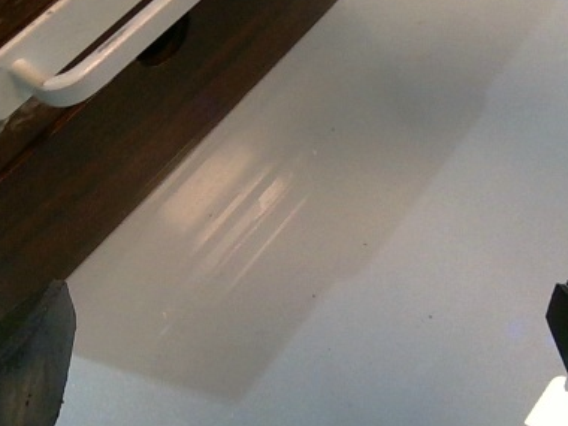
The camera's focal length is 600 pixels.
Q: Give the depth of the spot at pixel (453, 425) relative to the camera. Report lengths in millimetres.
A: About 334 mm.
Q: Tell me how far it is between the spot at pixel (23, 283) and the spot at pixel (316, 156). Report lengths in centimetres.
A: About 20.4 cm.
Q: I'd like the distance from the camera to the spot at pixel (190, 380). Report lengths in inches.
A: About 13.9 in.
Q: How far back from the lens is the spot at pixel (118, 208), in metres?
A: About 0.380 m.
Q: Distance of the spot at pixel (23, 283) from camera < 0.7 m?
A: Yes.
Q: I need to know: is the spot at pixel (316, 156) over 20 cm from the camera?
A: Yes.
